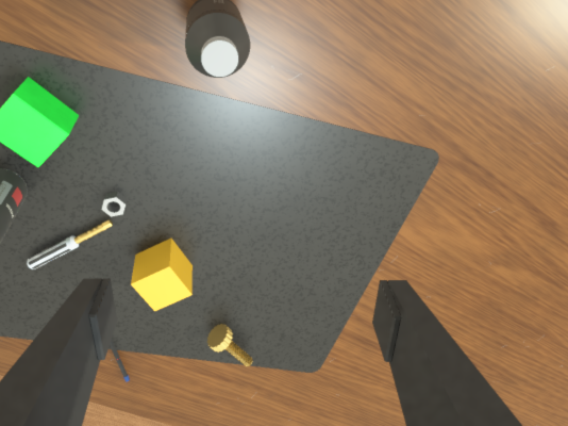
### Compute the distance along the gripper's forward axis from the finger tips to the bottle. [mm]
290 millimetres

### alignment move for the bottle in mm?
left by 24 millimetres, up by 13 millimetres

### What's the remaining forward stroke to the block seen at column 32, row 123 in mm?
334 millimetres

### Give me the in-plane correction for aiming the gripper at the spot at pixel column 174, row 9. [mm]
left by 72 millimetres, up by 19 millimetres

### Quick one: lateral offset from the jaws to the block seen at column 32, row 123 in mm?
left by 212 millimetres

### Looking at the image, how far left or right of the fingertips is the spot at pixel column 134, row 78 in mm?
left by 120 millimetres

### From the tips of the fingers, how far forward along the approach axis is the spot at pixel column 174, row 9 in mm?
394 millimetres

